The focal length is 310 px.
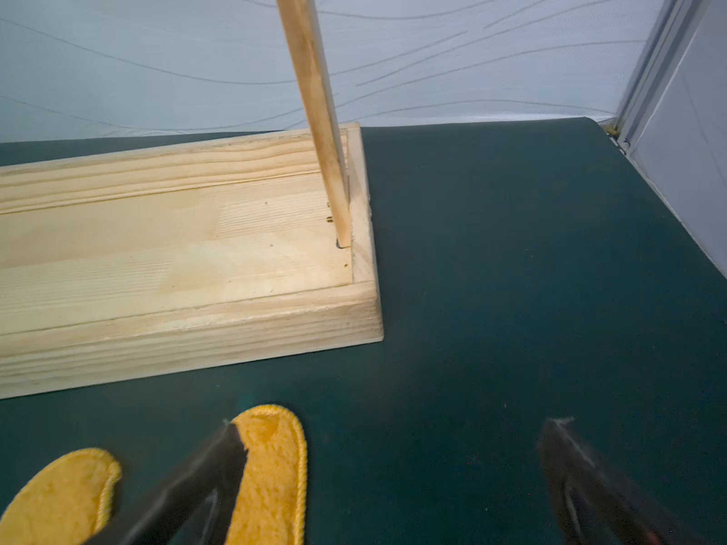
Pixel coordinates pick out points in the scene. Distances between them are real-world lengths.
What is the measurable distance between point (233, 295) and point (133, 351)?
81 millimetres

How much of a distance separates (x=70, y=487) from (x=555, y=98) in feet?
1.943

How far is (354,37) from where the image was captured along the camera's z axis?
401 mm

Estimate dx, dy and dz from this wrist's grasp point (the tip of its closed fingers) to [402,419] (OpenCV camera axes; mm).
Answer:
(18, 43, 108)

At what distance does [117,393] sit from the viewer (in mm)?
241

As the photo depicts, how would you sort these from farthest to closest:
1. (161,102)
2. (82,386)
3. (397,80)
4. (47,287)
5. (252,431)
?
1. (161,102)
2. (397,80)
3. (47,287)
4. (82,386)
5. (252,431)

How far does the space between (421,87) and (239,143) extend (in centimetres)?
25.9

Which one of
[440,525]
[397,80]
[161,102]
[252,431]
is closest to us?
[440,525]

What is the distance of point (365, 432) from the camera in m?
0.202

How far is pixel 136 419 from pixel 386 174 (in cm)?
32.4

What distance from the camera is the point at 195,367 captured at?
0.791 ft

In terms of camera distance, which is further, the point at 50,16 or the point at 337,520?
the point at 50,16

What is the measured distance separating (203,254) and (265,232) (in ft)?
0.205

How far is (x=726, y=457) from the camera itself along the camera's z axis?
6.59 inches

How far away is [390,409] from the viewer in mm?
209

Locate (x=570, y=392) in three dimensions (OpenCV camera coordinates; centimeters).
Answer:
(14.3, 7.7, 20.1)

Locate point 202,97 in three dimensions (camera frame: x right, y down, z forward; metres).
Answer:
(-0.246, -0.252, 0.488)

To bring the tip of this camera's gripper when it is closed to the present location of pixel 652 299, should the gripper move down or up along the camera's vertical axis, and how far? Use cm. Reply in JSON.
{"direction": "up", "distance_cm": 2.8}

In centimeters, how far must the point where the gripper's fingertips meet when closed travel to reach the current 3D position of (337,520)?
11.7

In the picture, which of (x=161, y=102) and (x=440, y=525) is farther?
(x=161, y=102)

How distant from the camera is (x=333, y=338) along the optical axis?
0.232 metres

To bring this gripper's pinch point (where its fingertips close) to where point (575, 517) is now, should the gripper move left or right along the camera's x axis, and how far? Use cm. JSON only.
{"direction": "right", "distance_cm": 4.7}

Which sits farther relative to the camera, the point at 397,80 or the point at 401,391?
the point at 397,80

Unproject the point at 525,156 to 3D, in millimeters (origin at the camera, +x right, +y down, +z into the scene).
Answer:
(213, -142, 382)

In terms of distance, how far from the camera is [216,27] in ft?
1.365

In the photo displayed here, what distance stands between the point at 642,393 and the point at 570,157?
0.286 metres

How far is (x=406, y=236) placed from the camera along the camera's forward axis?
31.2 cm
